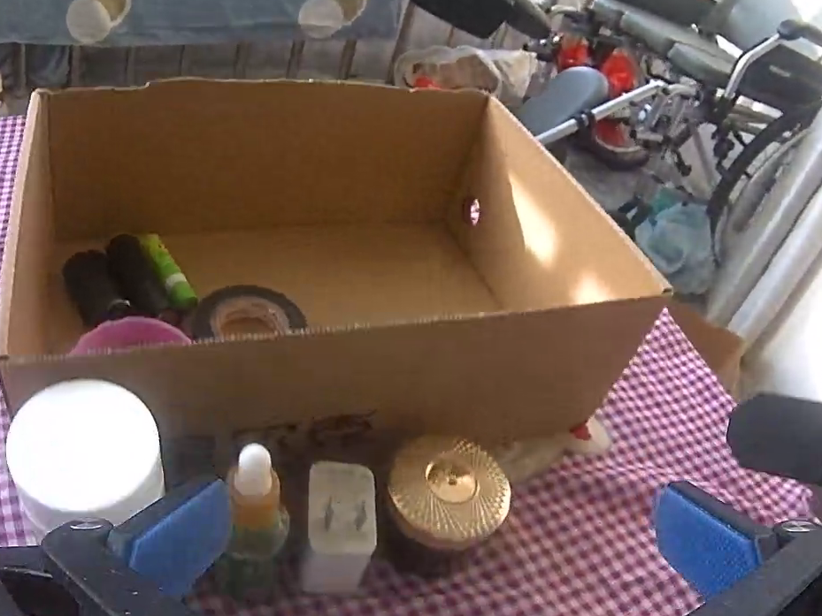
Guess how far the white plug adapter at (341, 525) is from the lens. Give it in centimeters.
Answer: Around 24.3 cm.
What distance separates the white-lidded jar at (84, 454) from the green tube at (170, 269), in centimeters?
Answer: I get 20.4 cm.
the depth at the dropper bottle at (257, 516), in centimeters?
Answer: About 20.9 cm from the camera.
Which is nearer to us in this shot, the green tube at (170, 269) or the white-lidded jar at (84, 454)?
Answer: The white-lidded jar.
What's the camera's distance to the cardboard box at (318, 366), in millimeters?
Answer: 240 mm from the camera.
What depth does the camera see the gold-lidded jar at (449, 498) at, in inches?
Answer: Around 10.6 in.
